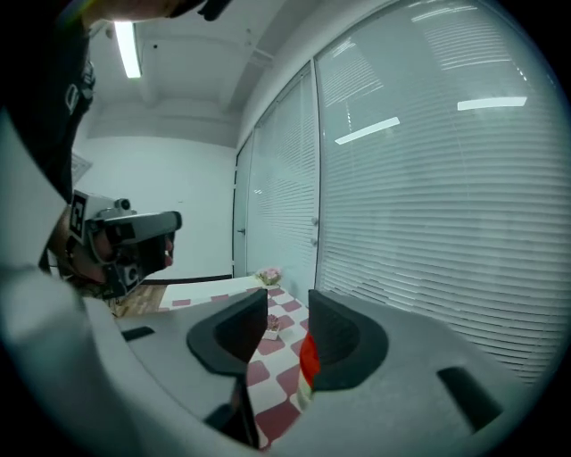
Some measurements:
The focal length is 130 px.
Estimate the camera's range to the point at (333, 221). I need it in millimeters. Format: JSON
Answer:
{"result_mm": 566}
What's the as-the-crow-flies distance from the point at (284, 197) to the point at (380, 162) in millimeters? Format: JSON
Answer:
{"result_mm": 619}
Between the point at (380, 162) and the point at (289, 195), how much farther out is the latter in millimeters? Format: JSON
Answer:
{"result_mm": 462}
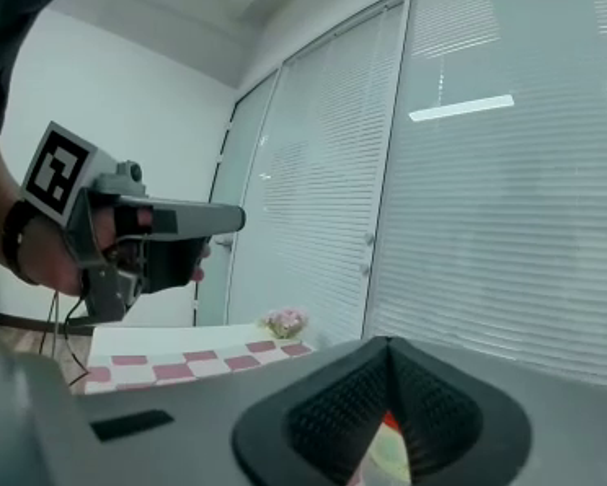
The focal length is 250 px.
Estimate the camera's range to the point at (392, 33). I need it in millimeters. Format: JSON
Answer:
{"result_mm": 777}
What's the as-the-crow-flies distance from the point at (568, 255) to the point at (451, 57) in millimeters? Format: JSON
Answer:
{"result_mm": 687}
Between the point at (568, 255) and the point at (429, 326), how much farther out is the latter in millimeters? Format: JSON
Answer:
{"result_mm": 264}
